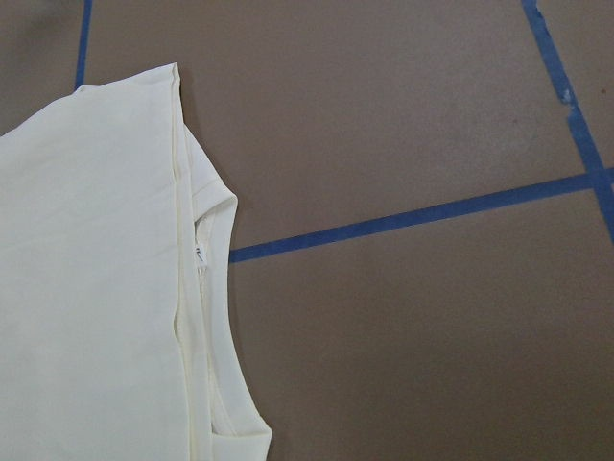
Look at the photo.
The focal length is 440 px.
The camera's distance to the surface at (103, 303) comes out to 33.4 cm.
The depth of the surface at (411, 49) is 33.4 cm.
The Euclidean distance from the surface at (103, 303) to the surface at (201, 146) measures 14.4 cm.
The surface at (188, 327) is at a depth of 30.4 cm.
Between the surface at (329, 105) and the surface at (411, 49), the distance is 7.4 cm.
The surface at (103, 303) and the surface at (160, 221) sit about 7.4 cm from each other.
